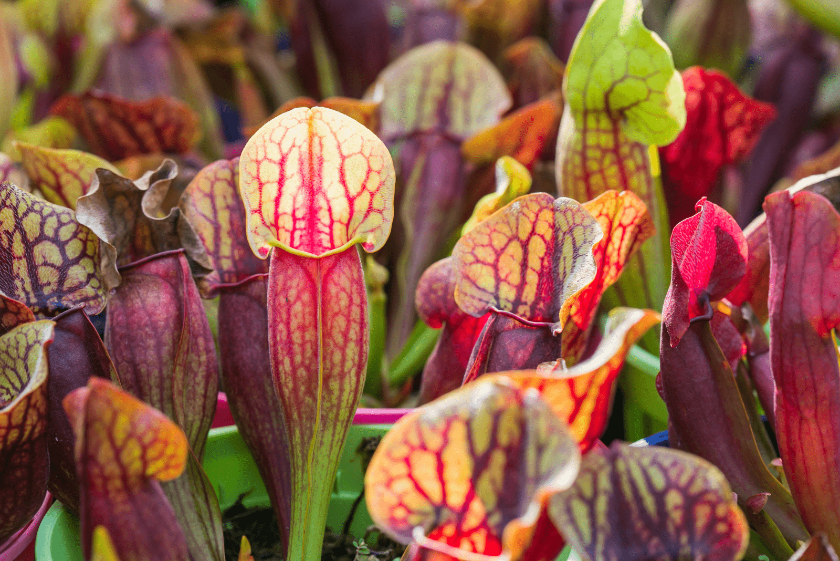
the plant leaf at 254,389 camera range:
305 millimetres
